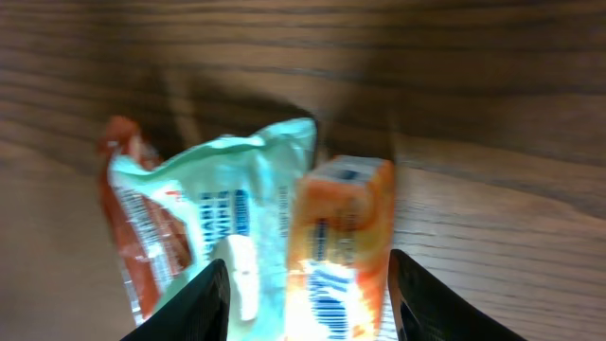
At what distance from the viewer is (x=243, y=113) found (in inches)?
5.90

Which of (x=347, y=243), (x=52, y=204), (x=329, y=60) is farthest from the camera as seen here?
(x=52, y=204)

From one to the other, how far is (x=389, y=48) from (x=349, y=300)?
0.098 meters

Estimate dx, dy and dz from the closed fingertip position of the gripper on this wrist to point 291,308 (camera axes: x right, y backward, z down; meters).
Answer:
(-0.003, -0.006, 0.011)

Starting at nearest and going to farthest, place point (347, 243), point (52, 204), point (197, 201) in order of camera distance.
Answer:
point (347, 243), point (197, 201), point (52, 204)

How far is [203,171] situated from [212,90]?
5.4 cm

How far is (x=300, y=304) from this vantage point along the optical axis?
98 millimetres

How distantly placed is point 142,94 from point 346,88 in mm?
110

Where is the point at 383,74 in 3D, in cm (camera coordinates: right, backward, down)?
(3.5, -12.8, -4.0)

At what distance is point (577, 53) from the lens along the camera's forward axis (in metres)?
0.108

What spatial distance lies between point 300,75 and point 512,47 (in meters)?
0.083

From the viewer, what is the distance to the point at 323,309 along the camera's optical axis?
9.5cm

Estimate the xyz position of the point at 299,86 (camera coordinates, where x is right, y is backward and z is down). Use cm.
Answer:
(0.0, -13.9, -3.7)

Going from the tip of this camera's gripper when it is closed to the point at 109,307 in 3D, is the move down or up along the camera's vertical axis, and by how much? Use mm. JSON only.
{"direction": "down", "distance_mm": 59}

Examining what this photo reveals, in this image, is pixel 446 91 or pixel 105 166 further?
pixel 105 166

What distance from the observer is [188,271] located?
5.55 inches

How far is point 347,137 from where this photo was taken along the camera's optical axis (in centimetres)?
13.7

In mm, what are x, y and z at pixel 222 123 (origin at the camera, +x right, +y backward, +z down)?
(-39, -154, -23)

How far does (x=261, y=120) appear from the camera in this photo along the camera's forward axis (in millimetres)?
148

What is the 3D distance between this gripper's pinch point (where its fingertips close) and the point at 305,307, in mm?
10

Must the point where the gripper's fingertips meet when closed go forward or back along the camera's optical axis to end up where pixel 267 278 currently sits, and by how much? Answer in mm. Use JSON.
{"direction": "forward", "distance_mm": 33}

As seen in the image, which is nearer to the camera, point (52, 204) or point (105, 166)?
point (105, 166)

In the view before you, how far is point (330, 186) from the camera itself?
9.2cm

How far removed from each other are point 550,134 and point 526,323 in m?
0.081

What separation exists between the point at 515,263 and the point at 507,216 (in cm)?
2.1

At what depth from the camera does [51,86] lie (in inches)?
7.21

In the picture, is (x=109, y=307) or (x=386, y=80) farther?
(x=109, y=307)
